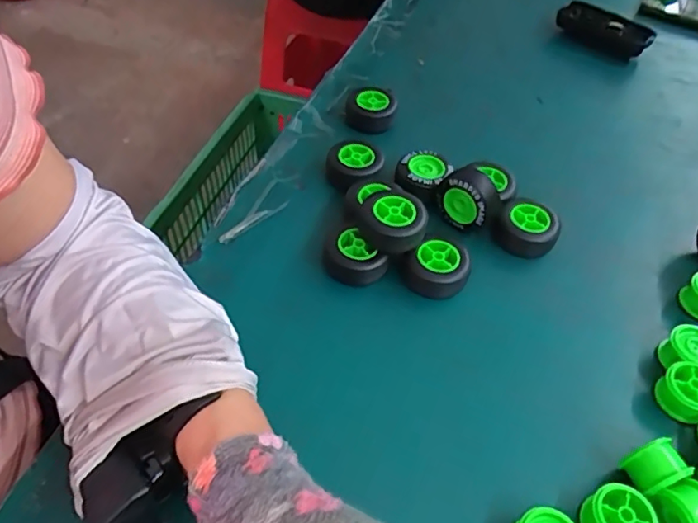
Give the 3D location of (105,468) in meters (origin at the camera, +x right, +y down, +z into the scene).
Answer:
(-0.118, 0.100, 0.267)

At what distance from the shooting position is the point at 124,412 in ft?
0.88

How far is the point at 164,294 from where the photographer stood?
0.32 metres

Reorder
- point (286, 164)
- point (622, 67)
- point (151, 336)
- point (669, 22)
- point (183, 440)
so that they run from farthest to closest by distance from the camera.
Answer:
point (669, 22)
point (622, 67)
point (286, 164)
point (151, 336)
point (183, 440)

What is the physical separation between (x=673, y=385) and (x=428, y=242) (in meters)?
0.18

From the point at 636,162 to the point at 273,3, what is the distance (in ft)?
3.31

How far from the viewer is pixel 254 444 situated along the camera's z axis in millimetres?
244

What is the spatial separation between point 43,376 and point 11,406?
0.08 meters

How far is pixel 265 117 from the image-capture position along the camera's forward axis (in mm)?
1108

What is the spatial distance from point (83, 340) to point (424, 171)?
11.60 inches

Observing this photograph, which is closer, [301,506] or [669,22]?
[301,506]

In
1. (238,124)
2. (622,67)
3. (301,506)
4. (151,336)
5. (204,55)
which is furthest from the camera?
(204,55)

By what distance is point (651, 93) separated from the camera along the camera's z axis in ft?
2.02

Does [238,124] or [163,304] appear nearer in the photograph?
[163,304]

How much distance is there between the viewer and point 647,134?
567 mm

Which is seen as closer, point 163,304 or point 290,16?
point 163,304

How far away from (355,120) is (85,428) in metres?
0.36

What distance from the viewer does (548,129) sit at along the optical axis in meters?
0.60

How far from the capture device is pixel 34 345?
1.046ft

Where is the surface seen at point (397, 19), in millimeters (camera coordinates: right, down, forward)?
(61, -303, 688)

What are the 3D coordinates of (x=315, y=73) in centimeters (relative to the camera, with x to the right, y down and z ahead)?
(-9.1, -52.3, 152.7)

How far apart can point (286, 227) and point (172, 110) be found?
1.52m

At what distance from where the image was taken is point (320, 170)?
0.49 m
